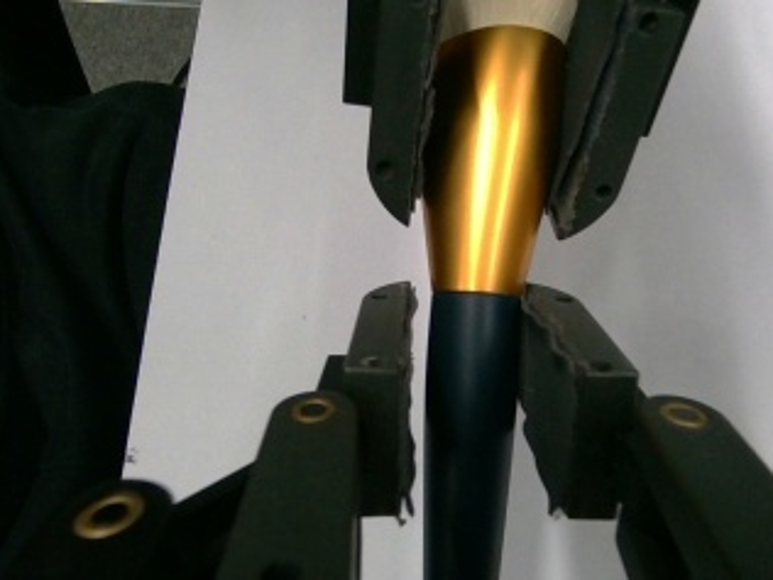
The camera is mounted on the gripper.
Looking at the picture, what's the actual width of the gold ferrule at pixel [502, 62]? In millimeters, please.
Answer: 20 millimeters
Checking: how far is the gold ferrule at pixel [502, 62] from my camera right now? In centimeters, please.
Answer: 7.8 centimeters
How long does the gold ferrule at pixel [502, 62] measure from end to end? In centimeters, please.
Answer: 3.9 centimeters
